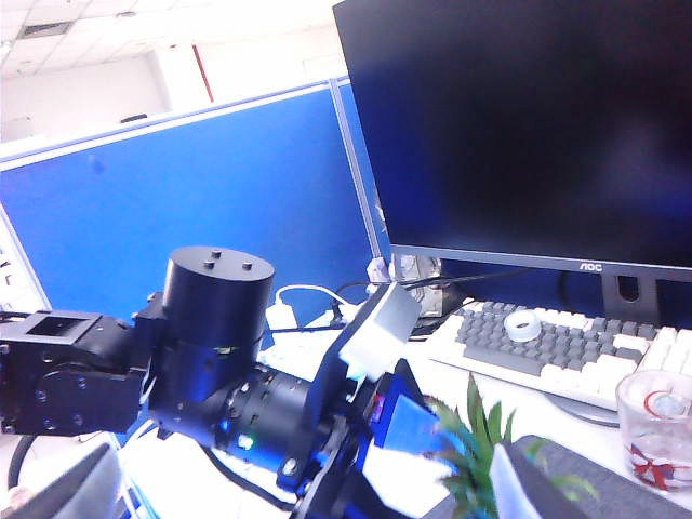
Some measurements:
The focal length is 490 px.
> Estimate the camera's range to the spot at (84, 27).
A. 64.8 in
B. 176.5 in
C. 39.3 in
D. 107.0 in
B
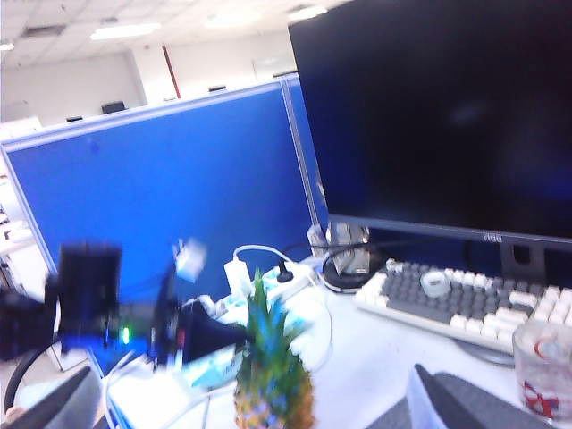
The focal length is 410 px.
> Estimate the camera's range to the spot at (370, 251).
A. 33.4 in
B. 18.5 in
A
